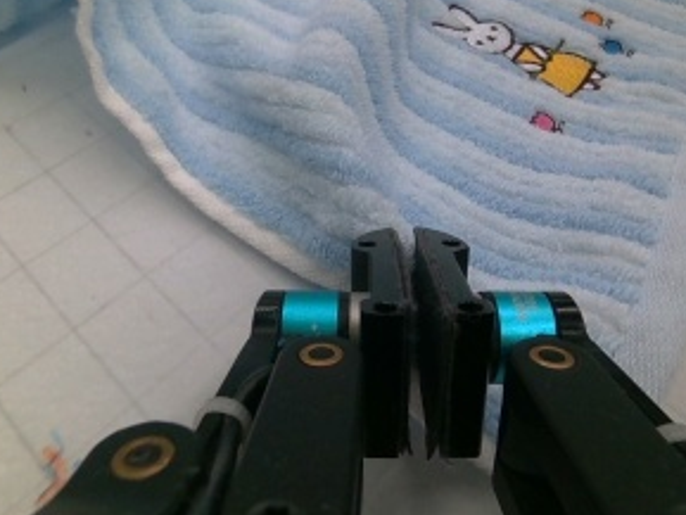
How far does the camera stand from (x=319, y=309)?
0.083 meters

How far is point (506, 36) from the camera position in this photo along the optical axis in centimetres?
17.6

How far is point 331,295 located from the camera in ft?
0.280

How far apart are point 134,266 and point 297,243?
0.144 feet

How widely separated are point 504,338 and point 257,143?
0.260 feet

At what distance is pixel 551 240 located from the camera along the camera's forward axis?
12.0cm

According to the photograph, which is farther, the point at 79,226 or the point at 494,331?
the point at 79,226

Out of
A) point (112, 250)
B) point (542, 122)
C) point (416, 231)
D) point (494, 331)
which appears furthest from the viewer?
point (542, 122)

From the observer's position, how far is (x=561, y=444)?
5.6 cm

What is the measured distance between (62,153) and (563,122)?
0.148 meters

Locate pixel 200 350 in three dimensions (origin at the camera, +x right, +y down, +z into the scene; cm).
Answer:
(-3.2, 2.1, 11.7)

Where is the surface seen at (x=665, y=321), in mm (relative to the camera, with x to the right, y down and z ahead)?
(77, 15, 120)

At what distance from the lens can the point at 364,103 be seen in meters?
0.139

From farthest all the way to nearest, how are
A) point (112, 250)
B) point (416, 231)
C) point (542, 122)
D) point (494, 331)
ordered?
1. point (542, 122)
2. point (112, 250)
3. point (416, 231)
4. point (494, 331)

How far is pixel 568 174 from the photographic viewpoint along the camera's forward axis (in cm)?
14.3

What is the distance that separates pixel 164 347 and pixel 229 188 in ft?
0.132

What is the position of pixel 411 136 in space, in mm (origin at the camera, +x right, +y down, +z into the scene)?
(20, -35, 148)

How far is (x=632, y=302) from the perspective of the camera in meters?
0.120

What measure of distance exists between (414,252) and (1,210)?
0.110 metres

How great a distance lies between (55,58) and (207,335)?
11.7 centimetres

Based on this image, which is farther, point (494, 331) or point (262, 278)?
point (262, 278)

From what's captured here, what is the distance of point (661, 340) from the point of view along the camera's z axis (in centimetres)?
11.8

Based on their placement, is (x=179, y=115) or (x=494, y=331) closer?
(x=494, y=331)
